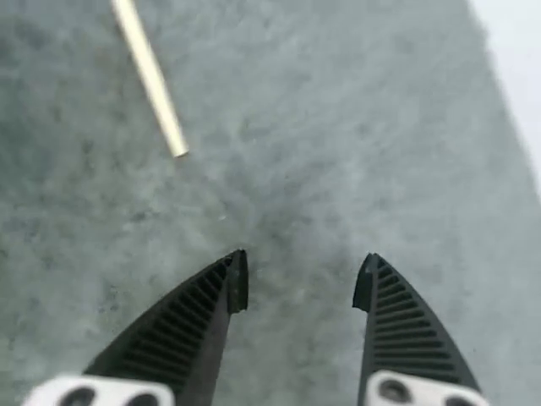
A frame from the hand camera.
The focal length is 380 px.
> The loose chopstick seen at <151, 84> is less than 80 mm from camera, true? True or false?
False
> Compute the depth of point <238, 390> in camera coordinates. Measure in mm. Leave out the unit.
142
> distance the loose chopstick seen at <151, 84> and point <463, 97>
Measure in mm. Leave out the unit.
208
